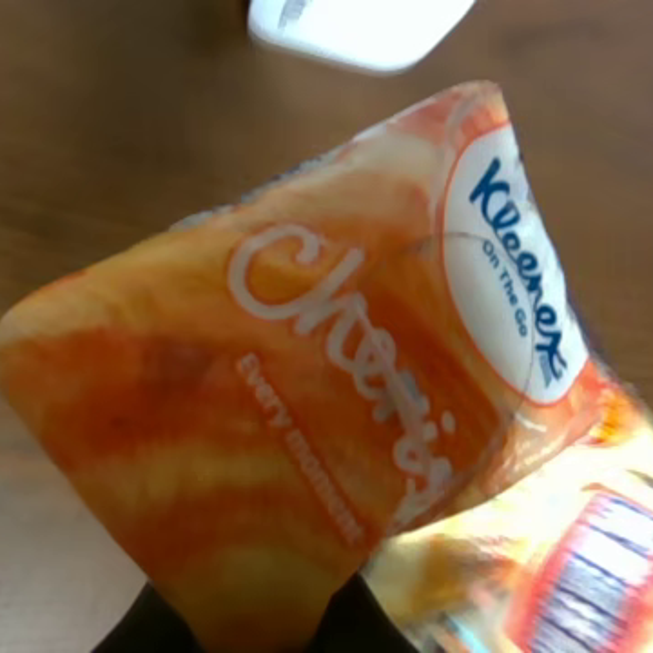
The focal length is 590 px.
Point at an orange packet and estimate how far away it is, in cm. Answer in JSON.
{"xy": [307, 372], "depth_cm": 6.6}
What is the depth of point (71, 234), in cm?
21.4
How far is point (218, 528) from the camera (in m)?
0.064
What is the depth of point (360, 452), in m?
0.067
